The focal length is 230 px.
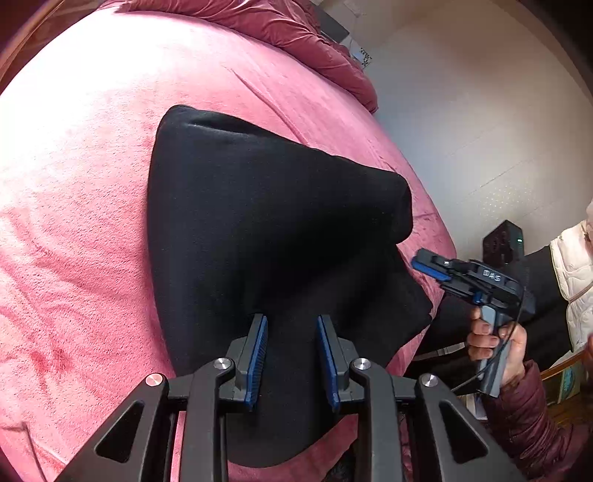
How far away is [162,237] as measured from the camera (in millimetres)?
126

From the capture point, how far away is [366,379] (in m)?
0.072

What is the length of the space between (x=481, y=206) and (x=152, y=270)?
188.4 centimetres

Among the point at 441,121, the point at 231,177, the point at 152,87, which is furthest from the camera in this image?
the point at 441,121

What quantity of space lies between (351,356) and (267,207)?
0.351ft

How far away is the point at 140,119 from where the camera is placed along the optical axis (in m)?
0.161

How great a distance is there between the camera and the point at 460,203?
4.351 feet

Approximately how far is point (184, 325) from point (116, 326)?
1.88 inches

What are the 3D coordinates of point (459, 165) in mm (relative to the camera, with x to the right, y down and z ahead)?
(1267, -702, 1272)

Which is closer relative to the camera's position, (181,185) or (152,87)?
(181,185)

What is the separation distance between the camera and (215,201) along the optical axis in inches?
5.44

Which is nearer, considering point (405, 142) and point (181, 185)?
point (181, 185)

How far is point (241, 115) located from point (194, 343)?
11.18 inches

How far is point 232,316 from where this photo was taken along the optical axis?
0.137 m

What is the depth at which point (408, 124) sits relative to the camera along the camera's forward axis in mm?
1472

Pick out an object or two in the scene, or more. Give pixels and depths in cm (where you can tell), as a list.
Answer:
- pink bed (81, 156)
- crumpled pink duvet (296, 33)
- black pants (259, 230): 14.8 cm
- white jacket (572, 274)

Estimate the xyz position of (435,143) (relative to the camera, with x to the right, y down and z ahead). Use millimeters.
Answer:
(1127, -904, 1361)

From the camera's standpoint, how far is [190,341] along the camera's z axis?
0.388ft
